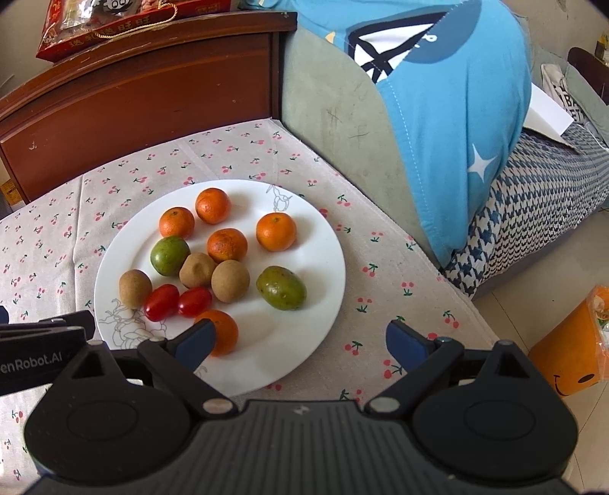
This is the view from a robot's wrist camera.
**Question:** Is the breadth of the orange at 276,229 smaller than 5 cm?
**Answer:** yes

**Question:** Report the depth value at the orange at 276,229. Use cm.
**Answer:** 21.5

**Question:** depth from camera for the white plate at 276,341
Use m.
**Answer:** 0.177

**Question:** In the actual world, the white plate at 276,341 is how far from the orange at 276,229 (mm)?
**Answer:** 84

